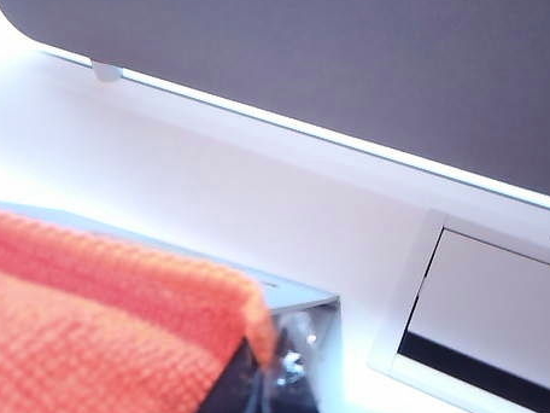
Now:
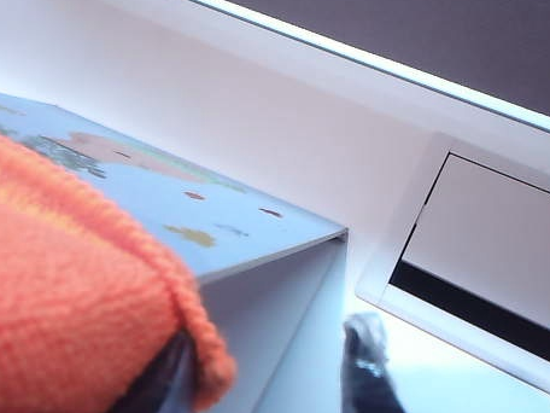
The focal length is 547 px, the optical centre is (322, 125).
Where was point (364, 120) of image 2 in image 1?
[364, 202]
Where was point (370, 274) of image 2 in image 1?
[380, 346]
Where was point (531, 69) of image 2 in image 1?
[508, 149]
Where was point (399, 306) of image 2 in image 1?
[409, 374]
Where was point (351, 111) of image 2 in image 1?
[352, 195]
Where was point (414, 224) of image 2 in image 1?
[416, 296]
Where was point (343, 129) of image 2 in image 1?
[345, 212]
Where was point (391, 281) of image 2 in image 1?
[399, 352]
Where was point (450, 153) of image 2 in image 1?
[444, 229]
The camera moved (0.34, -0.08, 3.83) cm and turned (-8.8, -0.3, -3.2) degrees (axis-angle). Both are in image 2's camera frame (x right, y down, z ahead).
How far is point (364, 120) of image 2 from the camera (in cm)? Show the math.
In image 1: (364, 202)
Lens distortion: small
With the camera's turn undone = (364, 202) rotated by (8.8, 0.3, 3.2) degrees = (364, 120)
Parallax in x = 364 - 364 = 0 px, too small to triangulate
Depth by eye ~ 34.6 cm
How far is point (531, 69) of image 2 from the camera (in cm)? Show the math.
In image 1: (508, 149)
Lens distortion: small
With the camera's turn undone = (508, 149) rotated by (8.8, 0.3, 3.2) degrees = (513, 75)
Parallax in x = 513 - 531 = -18 px
Pixels from centre = 513 - 322 = 191 px
Depth = (focal length * move right - pixels from centre * move ahead) / parallax = (547 * 0.34 - 191 * 3.83) / (-18) = (185.98 - 731.53) / (-18) = -545.55 / (-18) = 30.3 cm
